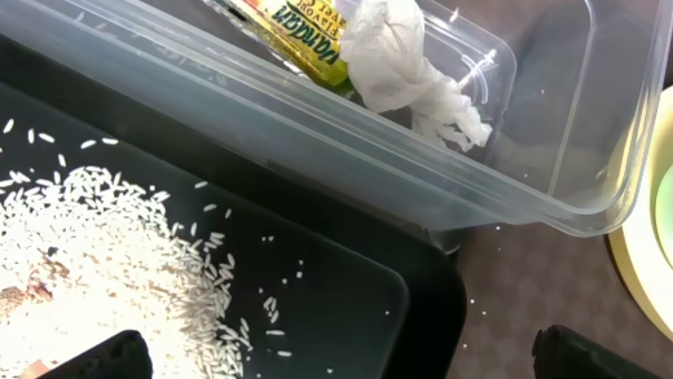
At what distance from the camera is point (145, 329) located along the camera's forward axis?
7.23 inches

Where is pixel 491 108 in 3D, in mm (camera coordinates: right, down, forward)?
(89, -47, 242)

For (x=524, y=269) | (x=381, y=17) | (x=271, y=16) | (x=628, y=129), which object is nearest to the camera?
(x=628, y=129)

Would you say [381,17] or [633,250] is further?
[633,250]

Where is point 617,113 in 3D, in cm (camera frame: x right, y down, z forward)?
(10.2, -2.8, 15.2)

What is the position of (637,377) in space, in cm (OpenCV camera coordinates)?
(4.8, 3.0, 6.6)

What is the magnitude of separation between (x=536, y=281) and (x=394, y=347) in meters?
0.093

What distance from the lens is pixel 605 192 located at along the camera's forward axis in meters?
0.137

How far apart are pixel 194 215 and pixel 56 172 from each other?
0.064 meters

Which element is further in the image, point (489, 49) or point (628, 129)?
point (489, 49)

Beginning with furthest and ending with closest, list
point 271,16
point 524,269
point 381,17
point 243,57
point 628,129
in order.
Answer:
point 524,269
point 271,16
point 381,17
point 628,129
point 243,57

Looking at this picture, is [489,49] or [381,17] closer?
[381,17]

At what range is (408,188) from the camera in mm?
159

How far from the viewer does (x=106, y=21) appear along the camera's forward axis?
0.127 metres

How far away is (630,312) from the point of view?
245 mm

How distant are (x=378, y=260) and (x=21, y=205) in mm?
166

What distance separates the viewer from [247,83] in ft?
0.420

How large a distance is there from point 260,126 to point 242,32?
86 mm

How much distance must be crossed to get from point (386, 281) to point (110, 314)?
12.9cm

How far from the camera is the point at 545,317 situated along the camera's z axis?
23.2 cm

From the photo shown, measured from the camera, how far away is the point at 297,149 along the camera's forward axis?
0.162 metres

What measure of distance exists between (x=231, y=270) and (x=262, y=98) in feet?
0.318

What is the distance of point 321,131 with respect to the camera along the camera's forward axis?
0.448ft
